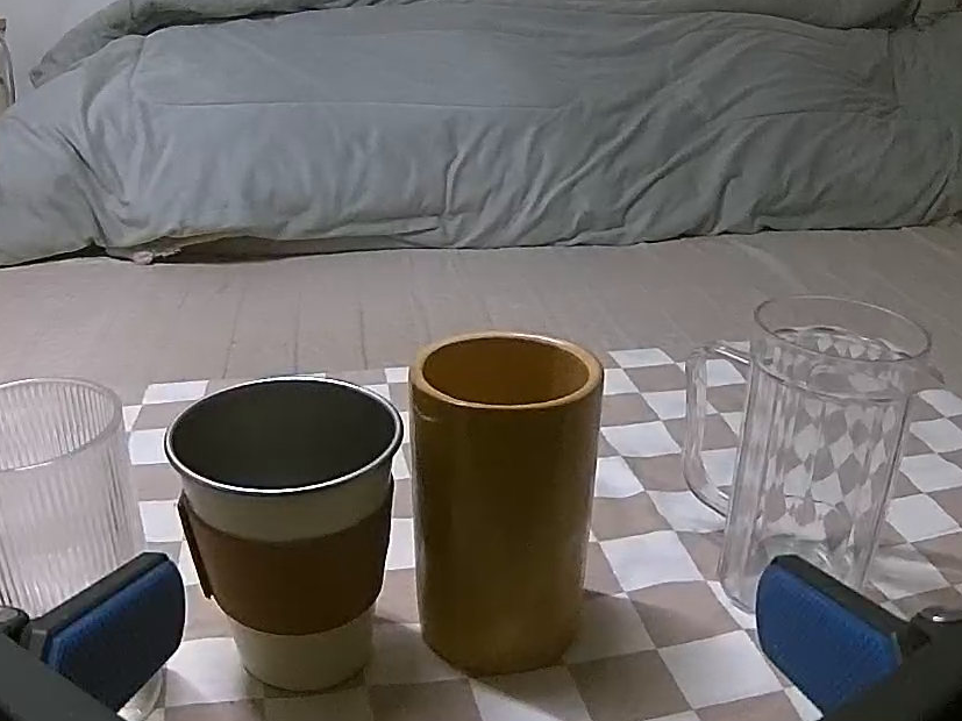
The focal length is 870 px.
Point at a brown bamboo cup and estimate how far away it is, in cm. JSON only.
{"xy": [503, 497], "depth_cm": 29.9}
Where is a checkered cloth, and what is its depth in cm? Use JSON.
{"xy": [588, 719], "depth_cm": 30.3}
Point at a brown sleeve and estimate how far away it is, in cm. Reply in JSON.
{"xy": [287, 536], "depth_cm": 27.5}
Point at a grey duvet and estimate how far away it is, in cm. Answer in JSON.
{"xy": [508, 116], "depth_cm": 115.1}
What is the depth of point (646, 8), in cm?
138.1
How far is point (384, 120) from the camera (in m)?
1.11
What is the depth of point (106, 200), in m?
1.02
